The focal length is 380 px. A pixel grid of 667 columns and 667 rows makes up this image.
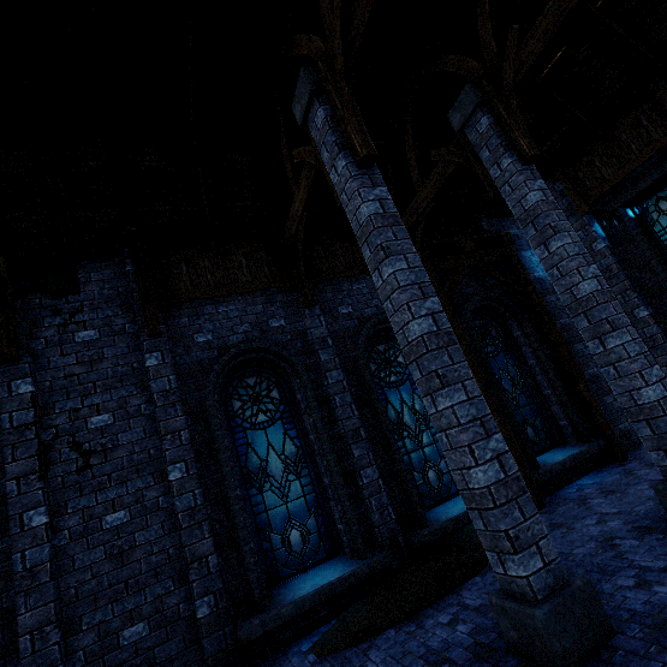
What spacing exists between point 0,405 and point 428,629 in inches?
265

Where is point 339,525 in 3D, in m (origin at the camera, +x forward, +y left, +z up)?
(6.68, -0.12, -3.32)

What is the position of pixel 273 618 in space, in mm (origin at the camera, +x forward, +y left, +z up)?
(5574, 849, -4074)

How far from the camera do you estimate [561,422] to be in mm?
9082

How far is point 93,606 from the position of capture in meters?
5.36

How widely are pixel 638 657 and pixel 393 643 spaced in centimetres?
268

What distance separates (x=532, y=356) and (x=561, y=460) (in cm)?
256

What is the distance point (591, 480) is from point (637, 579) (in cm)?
465

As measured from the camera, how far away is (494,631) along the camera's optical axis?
4.18 metres

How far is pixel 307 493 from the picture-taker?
711 centimetres

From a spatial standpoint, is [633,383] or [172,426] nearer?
[633,383]

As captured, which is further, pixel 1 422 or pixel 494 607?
pixel 1 422

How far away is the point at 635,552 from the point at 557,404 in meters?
4.88

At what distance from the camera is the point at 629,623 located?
3.50 metres

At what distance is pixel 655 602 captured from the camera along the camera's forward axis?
11.9 feet

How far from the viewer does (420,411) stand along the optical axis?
8455 millimetres

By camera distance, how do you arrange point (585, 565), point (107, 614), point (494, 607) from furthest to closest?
point (107, 614) > point (585, 565) > point (494, 607)

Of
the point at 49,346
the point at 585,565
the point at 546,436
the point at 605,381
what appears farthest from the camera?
the point at 605,381

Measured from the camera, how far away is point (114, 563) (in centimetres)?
561

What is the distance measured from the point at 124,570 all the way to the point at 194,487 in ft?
4.40

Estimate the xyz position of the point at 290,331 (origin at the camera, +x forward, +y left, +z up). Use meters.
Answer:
(7.85, 0.87, 0.05)

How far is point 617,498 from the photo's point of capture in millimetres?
6586

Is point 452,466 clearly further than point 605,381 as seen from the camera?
No
